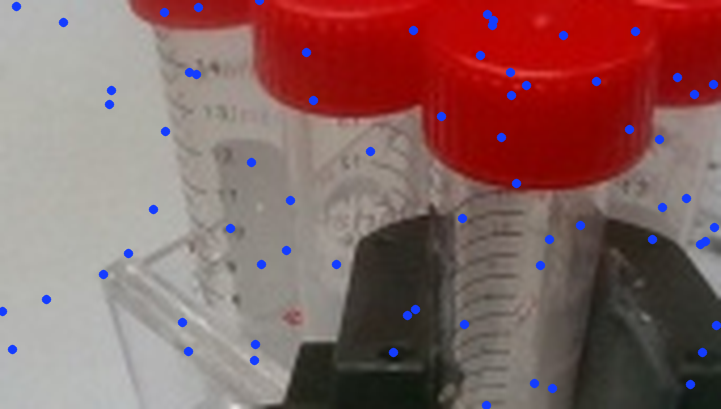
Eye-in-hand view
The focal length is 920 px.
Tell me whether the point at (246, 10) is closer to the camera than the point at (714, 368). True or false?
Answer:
False.
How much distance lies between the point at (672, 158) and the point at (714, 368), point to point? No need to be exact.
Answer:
0.02 meters.
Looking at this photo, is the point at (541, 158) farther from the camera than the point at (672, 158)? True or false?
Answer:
False.
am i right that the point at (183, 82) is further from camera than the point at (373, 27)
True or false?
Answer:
True.
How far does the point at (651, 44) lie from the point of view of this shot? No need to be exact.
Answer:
0.06 meters.
